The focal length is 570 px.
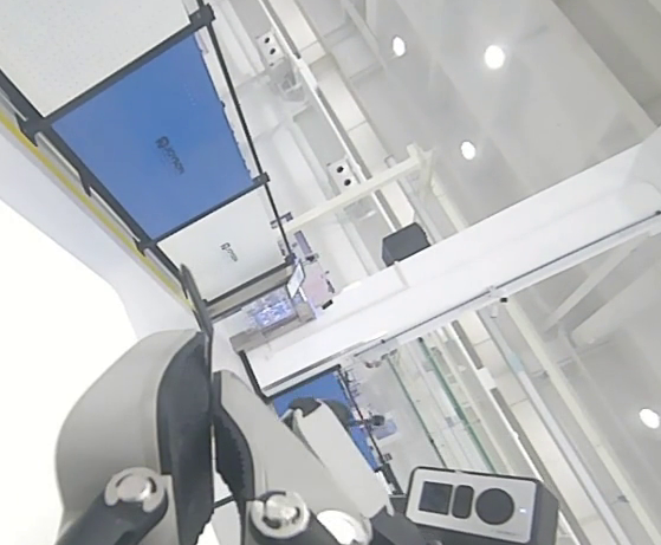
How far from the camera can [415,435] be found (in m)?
7.19

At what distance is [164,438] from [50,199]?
9.638ft

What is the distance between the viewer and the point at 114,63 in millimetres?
2863

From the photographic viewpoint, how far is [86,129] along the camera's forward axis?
122.58 inches

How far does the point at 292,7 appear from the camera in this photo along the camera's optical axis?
25.454ft

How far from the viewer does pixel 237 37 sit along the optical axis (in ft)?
25.32

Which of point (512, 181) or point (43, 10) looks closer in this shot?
point (43, 10)

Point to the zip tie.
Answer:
(193, 302)

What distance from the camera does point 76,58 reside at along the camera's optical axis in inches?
107.94

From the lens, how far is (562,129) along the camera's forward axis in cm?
677.4

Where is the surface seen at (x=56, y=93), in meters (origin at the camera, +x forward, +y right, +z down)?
(2.844, -1.450, -0.970)

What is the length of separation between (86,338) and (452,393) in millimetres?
7100

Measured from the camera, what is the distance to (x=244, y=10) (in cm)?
776.1

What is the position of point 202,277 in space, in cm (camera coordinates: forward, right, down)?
(537.4, -125.2, 3.6)

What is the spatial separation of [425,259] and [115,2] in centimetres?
456.2

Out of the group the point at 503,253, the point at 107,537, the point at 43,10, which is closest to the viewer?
the point at 107,537

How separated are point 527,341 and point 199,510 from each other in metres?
7.57
